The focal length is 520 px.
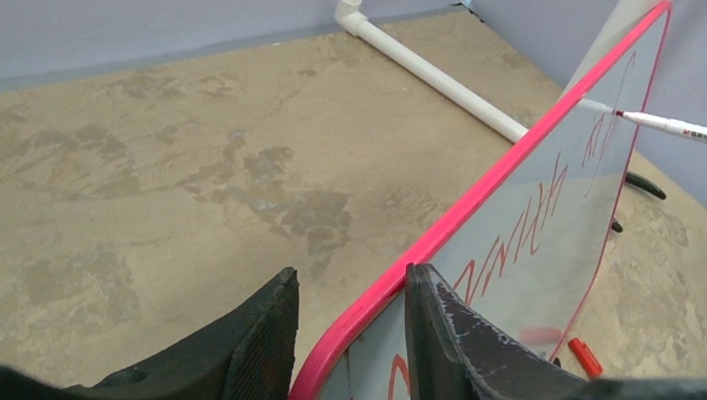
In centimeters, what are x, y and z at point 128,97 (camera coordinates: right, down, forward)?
(-24.4, -11.2, 57.7)

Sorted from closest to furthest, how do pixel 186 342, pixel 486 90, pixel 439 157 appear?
1. pixel 186 342
2. pixel 439 157
3. pixel 486 90

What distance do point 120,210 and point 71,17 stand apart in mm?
244

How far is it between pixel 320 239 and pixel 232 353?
42.8 cm

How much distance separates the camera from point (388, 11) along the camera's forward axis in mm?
864

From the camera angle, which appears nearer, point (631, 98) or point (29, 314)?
point (631, 98)

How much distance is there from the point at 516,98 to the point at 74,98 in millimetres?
588

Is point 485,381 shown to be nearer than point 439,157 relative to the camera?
Yes

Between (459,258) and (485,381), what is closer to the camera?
(485,381)

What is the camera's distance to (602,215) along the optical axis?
41.1 cm

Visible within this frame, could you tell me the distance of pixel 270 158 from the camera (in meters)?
0.569

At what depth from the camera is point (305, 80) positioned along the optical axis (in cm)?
67.6

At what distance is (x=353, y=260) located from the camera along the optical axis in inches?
19.96

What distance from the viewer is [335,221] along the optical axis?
0.534 meters

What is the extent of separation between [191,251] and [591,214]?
336mm

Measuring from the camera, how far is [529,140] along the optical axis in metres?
0.208

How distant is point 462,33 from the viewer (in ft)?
2.855

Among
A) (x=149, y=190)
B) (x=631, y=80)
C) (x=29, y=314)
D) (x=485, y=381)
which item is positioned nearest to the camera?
(x=485, y=381)

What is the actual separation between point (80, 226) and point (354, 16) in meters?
0.478

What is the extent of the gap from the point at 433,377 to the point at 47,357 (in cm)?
38.1

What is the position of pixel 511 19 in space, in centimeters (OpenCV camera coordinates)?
(29.5, -33.5, 93.9)

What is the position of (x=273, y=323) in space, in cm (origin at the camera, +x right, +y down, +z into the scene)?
(-1.6, 2.5, 10.9)

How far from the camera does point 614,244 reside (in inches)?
24.44
